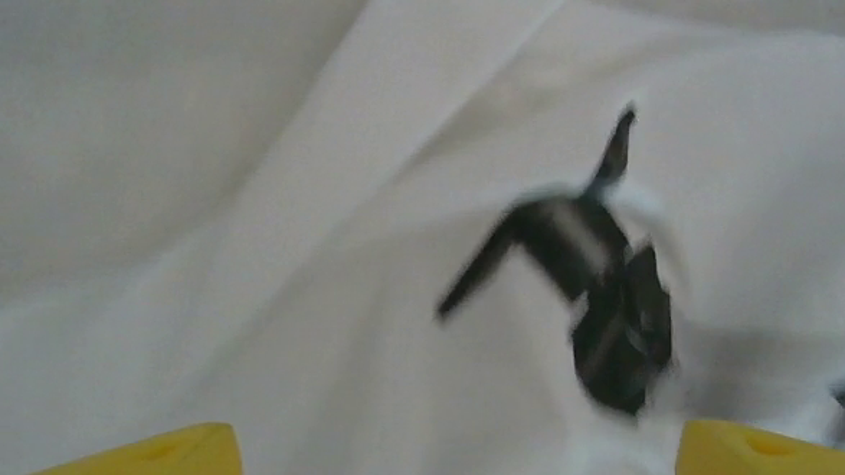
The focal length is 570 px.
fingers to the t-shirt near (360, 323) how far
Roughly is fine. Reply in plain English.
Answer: Approximately 0.12 meters.
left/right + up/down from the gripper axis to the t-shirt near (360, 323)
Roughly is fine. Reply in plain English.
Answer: Go 0.03 meters to the left and 0.05 meters down.
